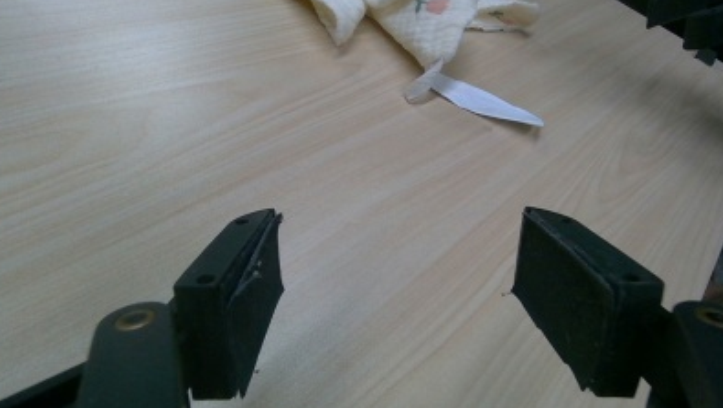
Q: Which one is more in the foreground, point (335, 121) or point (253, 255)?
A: It's point (253, 255).
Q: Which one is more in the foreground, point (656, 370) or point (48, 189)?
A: It's point (656, 370).
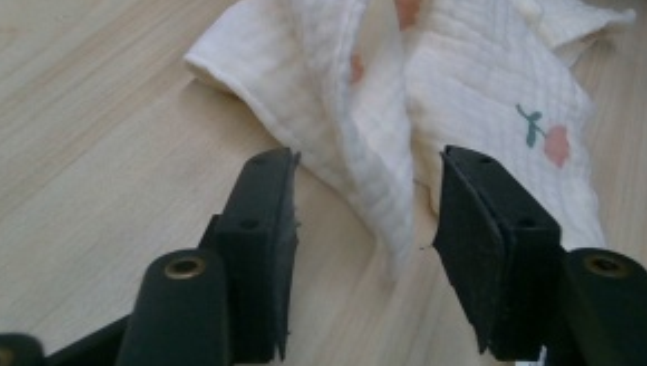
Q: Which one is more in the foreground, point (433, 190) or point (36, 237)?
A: It's point (36, 237).
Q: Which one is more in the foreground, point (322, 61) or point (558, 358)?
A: It's point (558, 358).
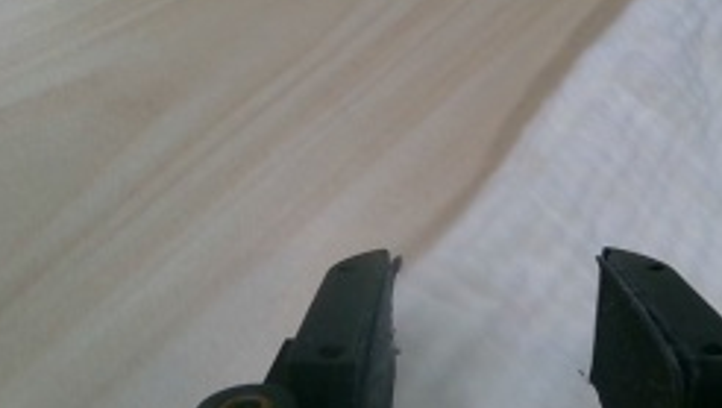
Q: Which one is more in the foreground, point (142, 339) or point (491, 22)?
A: It's point (142, 339).
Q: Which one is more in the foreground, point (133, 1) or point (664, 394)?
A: It's point (664, 394).
